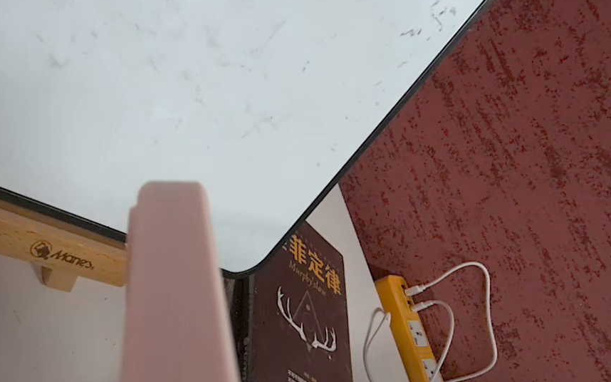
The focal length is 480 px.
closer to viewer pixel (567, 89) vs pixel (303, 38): Pixel (303, 38).
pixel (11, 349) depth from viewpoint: 222 millimeters.
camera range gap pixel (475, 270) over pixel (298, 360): 307 millimeters.
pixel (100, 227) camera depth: 247 millimeters.
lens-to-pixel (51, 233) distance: 209 millimeters.
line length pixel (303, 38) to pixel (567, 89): 517 millimeters.
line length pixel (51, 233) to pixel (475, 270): 609 millimeters.
